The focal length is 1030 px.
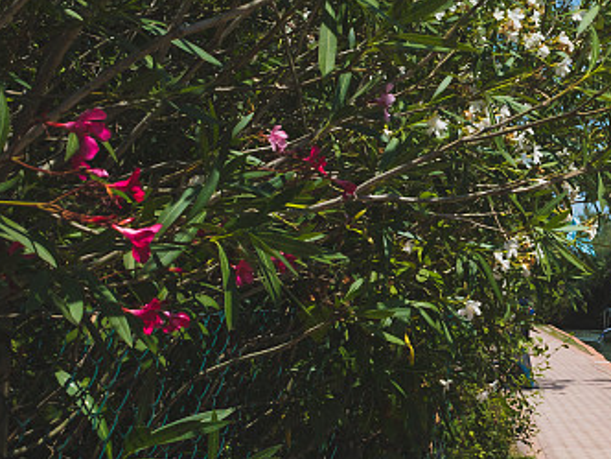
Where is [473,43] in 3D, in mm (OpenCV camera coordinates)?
(532, -586, 3257)

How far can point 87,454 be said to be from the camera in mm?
2417

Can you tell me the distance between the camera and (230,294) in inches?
67.9

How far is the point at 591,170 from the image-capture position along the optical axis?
2.72 metres

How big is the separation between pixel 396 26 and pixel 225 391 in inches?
46.2

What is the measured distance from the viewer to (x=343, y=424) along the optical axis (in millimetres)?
3382

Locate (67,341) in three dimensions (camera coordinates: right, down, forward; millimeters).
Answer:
(-474, 228, 2157)

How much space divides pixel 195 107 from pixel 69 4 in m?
0.35

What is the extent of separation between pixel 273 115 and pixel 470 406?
3644 mm

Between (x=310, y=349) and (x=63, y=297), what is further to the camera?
(x=310, y=349)

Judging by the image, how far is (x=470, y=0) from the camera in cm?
327

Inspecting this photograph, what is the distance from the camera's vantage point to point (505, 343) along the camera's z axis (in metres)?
5.89

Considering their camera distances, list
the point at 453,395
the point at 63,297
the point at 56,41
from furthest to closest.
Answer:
the point at 453,395 → the point at 56,41 → the point at 63,297

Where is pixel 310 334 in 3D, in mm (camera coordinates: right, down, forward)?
(13, 266, 2629)

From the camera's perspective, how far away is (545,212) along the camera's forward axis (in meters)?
3.07

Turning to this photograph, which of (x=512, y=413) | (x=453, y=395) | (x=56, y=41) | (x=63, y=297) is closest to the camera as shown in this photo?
(x=63, y=297)

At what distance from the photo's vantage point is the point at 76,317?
1480 mm

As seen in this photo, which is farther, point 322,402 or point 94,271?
point 322,402

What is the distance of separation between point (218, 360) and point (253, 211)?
102cm

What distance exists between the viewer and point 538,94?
2773 mm

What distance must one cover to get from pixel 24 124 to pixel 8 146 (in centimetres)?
10

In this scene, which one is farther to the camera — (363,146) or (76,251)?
(363,146)

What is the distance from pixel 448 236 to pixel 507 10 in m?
0.77
